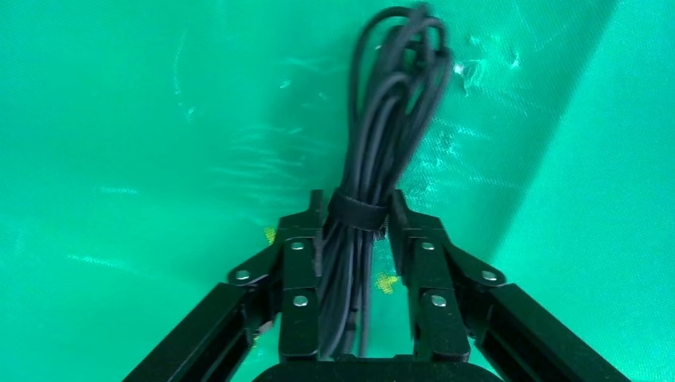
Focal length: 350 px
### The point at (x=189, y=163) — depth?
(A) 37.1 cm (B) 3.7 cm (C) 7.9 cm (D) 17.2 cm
D

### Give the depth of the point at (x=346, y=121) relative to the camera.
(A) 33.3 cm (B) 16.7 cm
B

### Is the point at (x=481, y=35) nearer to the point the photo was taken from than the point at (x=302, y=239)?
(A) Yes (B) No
B

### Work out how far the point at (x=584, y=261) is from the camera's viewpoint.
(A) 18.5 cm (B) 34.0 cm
A

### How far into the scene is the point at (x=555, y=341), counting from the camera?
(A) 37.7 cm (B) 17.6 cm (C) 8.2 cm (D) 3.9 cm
C

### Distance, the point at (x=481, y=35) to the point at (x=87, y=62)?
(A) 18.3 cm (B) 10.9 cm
A

